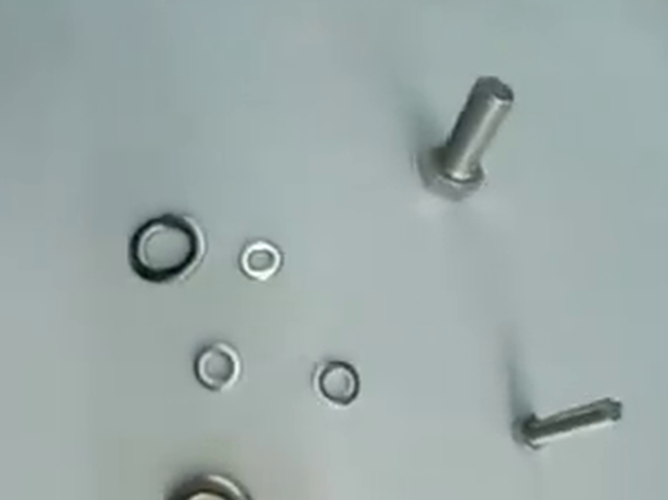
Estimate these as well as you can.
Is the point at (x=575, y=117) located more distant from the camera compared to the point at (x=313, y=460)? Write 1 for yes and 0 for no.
1

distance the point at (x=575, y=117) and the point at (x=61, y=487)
0.372 m.

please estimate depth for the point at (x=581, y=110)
0.309 m.

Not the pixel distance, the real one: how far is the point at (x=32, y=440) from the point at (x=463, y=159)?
0.227 m.

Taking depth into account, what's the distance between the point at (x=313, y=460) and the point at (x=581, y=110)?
0.305 m.

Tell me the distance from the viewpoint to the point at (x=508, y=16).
0.361 m.

